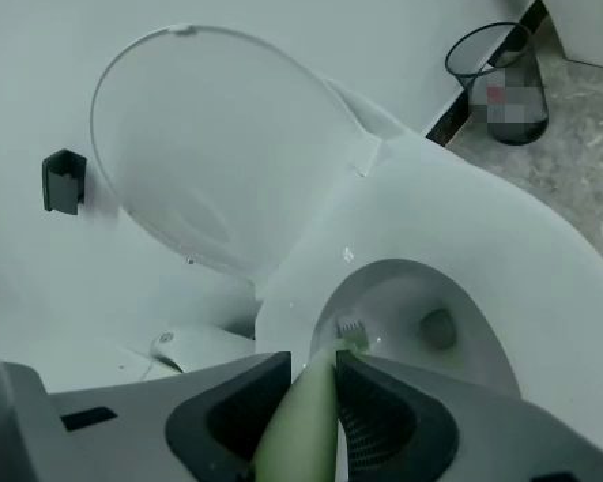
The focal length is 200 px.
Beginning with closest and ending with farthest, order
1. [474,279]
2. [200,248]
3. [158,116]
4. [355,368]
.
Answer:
[355,368] < [474,279] < [158,116] < [200,248]

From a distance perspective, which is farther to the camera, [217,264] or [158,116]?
[217,264]

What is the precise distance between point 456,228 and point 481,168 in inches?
22.65

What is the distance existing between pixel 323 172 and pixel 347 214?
0.263 feet

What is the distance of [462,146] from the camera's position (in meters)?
0.549

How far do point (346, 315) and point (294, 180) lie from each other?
218mm

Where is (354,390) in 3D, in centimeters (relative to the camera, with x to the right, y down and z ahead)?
(2.5, 7.3, 8.5)

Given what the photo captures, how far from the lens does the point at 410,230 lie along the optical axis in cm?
17.8

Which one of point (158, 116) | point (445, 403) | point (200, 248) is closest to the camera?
point (445, 403)

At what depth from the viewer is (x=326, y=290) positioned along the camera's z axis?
0.260m

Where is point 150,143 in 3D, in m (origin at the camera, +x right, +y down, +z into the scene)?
(-0.230, -0.149, 0.262)

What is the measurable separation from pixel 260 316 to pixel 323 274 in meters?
0.122

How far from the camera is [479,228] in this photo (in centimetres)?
12.1

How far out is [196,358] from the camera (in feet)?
1.841

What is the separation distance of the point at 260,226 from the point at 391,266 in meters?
0.211

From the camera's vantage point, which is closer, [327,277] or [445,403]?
[445,403]

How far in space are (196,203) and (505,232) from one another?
1.230 feet

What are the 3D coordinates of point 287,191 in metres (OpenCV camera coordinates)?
(-0.021, -0.074, 0.303)

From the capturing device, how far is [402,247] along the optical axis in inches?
7.30

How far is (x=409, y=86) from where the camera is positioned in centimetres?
48.3

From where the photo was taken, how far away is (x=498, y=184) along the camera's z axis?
0.106 metres

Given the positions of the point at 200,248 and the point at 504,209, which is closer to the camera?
the point at 504,209

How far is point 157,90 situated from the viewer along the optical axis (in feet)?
0.730
